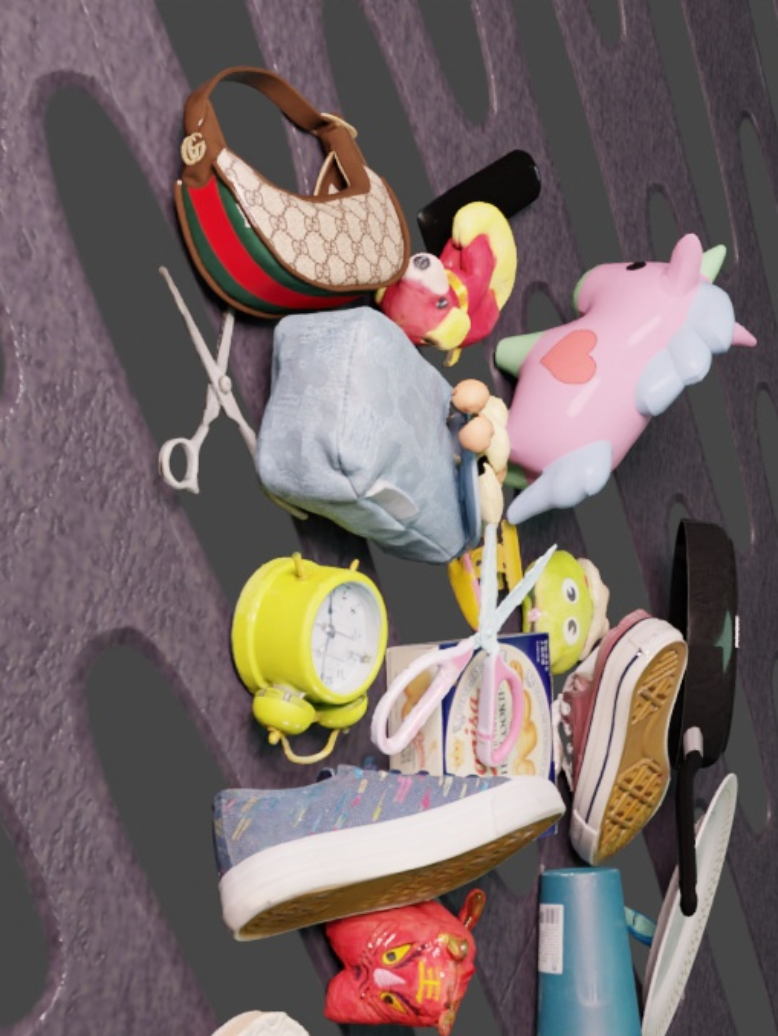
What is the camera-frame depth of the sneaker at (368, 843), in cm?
80.9
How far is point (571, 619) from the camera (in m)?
1.03
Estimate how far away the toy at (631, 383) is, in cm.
98.3
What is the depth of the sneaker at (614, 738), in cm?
103.2
